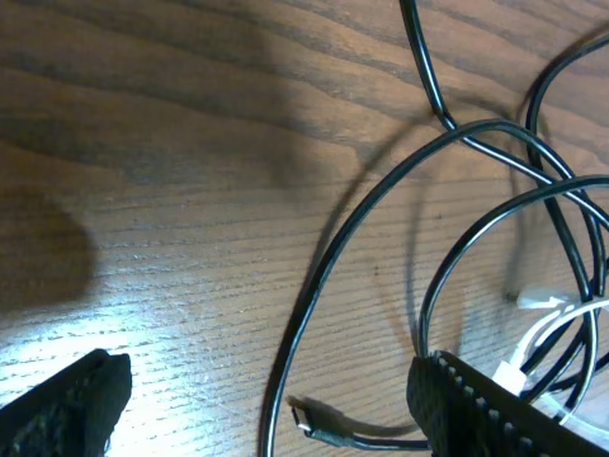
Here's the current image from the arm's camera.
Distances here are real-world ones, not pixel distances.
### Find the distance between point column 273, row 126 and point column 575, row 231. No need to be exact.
Around 21 cm.

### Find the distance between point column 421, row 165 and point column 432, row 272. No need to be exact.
Around 5 cm.

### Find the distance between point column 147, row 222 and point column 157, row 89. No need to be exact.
Around 4 cm.

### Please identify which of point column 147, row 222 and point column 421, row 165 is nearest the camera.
Point column 147, row 222 is closer to the camera.

